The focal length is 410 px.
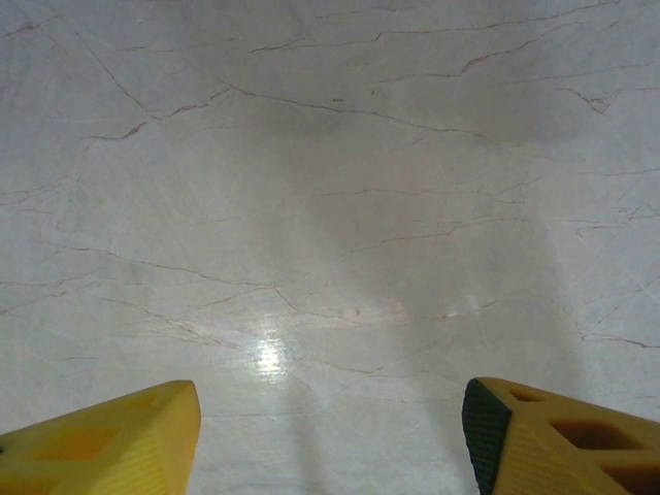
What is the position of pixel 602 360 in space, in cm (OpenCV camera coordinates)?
(12.9, 5.2, 18.7)

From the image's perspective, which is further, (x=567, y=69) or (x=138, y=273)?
(x=138, y=273)

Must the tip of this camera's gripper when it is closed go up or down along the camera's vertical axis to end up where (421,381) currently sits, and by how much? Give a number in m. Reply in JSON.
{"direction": "down", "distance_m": 0.029}

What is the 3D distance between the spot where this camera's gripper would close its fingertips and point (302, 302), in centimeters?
9.5

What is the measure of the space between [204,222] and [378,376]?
4.30 inches

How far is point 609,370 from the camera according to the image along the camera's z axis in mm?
188

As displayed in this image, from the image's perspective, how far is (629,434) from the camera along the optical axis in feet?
0.213

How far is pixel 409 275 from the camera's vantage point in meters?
0.180

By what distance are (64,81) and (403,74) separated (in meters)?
0.137

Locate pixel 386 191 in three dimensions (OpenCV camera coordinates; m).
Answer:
(0.026, -0.024, 0.170)

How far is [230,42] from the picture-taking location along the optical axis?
0.157m

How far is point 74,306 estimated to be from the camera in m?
0.193

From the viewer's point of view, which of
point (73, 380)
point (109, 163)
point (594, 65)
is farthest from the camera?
point (73, 380)

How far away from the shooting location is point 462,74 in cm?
15.6

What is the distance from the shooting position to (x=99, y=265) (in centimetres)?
18.6

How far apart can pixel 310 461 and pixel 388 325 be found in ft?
0.290

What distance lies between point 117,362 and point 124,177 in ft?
0.305

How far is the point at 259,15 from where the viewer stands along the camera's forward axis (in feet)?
0.504

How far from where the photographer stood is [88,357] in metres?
0.201

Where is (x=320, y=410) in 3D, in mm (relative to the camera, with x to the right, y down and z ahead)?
(-2, 81, 203)

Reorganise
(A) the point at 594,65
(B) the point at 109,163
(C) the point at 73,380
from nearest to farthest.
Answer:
1. (A) the point at 594,65
2. (B) the point at 109,163
3. (C) the point at 73,380

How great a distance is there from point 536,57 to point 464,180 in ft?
0.172

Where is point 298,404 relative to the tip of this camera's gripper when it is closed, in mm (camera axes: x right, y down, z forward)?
(-15, 43, 110)

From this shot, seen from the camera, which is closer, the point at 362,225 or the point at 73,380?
the point at 362,225

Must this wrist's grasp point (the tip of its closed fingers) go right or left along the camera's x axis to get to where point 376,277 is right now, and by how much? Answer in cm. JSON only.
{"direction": "right", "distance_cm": 2.2}

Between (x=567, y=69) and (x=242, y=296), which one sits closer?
(x=567, y=69)

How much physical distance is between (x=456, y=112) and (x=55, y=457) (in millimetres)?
161
